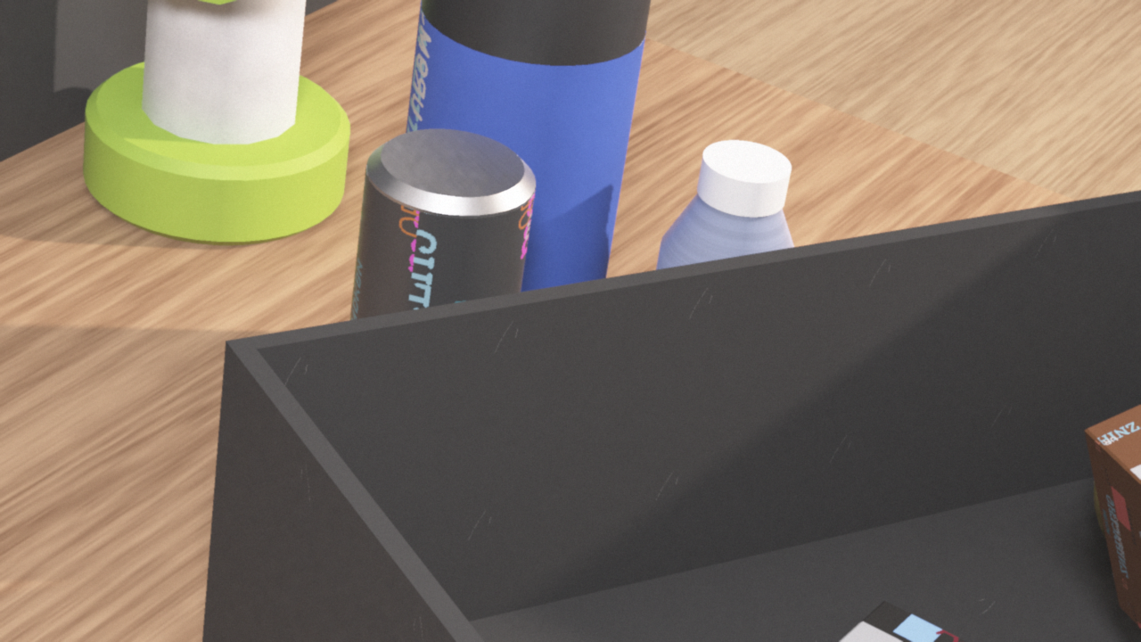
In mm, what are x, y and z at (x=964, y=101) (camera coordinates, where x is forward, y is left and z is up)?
(3237, -488, 272)

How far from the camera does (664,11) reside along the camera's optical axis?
3351mm

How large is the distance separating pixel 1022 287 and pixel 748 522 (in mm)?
122

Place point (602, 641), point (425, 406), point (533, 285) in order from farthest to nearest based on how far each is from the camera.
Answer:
point (533, 285) → point (602, 641) → point (425, 406)

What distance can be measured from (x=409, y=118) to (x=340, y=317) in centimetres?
12.1

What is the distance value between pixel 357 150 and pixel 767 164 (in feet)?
0.894

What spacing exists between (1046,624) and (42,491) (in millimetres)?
335

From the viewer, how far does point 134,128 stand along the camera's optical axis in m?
1.015

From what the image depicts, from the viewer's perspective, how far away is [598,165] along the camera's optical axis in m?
0.875

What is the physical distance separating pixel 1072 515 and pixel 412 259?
0.274 metres

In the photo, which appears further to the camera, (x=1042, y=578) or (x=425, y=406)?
(x=1042, y=578)

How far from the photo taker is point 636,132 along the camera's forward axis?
115.1 centimetres

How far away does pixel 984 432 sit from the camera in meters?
0.908

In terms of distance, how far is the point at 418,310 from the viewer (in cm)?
76.0

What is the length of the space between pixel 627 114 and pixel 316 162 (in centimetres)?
18.3

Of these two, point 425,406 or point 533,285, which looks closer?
point 425,406

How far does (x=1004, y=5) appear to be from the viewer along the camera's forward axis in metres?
3.517

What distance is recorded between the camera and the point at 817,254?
0.822m

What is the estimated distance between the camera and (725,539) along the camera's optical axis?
870mm

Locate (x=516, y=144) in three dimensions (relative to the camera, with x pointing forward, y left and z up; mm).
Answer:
(858, 18, 58)

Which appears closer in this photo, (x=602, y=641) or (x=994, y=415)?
(x=602, y=641)

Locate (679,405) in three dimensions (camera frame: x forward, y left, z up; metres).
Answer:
(0.826, -0.034, -0.027)

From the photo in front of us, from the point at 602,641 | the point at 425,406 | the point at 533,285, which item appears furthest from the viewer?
the point at 533,285
